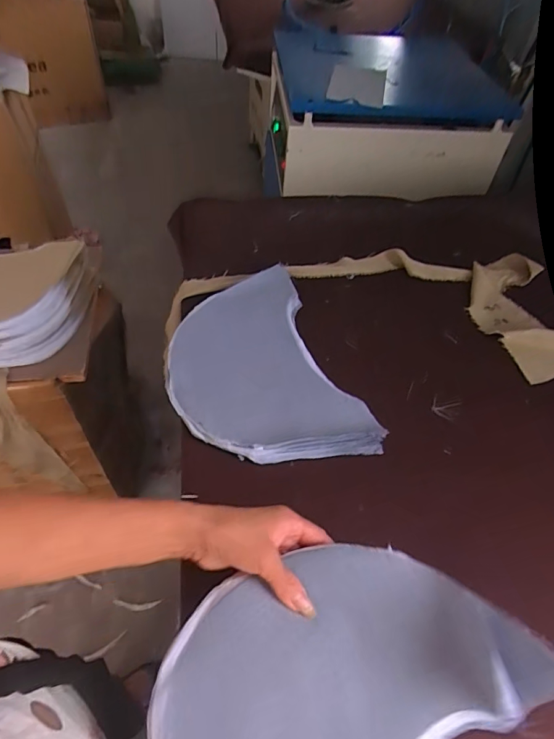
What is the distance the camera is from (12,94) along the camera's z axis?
1291mm

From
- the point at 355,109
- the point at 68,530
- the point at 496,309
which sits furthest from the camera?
the point at 355,109

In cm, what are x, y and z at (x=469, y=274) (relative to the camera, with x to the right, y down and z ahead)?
(30.5, -15.1, 71.1)

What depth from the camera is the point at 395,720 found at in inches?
13.02

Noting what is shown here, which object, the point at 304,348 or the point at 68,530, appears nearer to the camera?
the point at 68,530

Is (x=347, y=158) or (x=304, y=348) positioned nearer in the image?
(x=304, y=348)

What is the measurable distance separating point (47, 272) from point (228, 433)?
57.7 centimetres

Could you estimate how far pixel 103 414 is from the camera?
1.012m

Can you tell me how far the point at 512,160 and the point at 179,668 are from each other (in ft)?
4.883

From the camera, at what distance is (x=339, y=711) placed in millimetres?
331

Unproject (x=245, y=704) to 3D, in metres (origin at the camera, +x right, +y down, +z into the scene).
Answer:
(-0.023, 0.248, 0.332)

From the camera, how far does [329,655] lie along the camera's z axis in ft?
1.134

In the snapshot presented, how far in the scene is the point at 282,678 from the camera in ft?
1.115

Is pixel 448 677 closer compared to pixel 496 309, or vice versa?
pixel 448 677

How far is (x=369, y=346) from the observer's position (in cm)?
61.9

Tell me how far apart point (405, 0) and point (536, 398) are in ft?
6.591

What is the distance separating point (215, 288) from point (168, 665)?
0.458 meters

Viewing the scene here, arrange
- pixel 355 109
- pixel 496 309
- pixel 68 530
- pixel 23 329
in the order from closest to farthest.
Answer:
pixel 68 530 → pixel 496 309 → pixel 23 329 → pixel 355 109

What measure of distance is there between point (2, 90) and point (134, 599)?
1.458 meters

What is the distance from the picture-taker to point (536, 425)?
0.554 metres

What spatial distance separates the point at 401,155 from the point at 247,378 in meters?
0.753

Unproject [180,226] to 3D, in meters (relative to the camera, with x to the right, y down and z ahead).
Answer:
(-0.168, -0.250, 0.783)

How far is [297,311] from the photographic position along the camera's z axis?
25.48 inches
